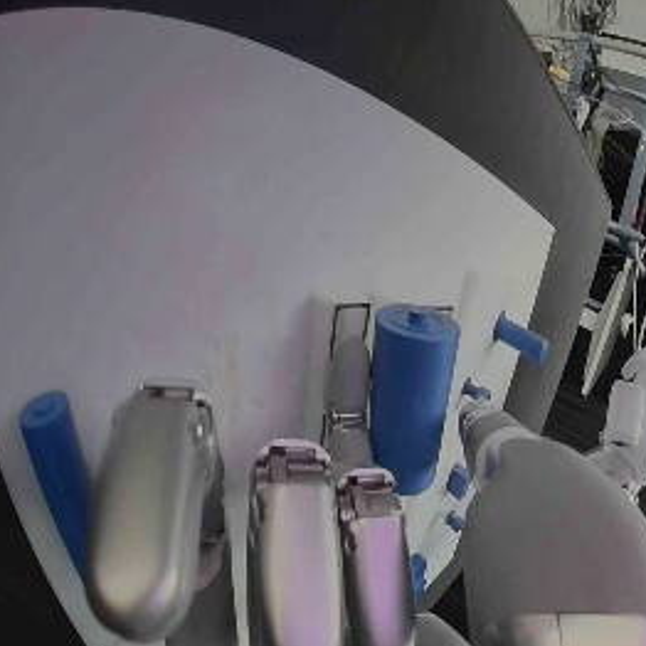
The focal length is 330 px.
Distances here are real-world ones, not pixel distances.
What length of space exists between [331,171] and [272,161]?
0.024m

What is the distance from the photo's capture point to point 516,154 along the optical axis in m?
0.202

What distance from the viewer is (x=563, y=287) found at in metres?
0.363

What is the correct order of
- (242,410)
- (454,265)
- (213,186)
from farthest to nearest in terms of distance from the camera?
(454,265) → (242,410) → (213,186)

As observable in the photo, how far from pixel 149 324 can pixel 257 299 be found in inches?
1.45

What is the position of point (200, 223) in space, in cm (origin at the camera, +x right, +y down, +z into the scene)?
(-3.7, -2.5, 10.0)

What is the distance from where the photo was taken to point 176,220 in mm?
96

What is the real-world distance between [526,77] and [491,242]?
0.327 ft

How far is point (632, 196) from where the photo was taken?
0.880 meters

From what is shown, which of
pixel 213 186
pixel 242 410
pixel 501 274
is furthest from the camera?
pixel 501 274

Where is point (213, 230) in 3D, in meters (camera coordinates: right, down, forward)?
(-0.034, -0.023, 0.103)

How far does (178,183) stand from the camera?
94 millimetres

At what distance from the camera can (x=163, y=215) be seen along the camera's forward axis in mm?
93

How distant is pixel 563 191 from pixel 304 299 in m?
0.303

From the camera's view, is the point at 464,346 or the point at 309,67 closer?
the point at 309,67

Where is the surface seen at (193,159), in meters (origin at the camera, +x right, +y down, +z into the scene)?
(-0.038, -0.039, 0.094)

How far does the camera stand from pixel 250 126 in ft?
0.333

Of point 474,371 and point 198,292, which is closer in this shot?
point 198,292

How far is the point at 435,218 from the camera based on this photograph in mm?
163

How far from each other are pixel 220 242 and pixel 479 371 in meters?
0.209

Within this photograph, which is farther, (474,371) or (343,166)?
(474,371)

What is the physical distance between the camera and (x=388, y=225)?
0.146 metres

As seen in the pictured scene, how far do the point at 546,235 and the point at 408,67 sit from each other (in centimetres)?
22.2
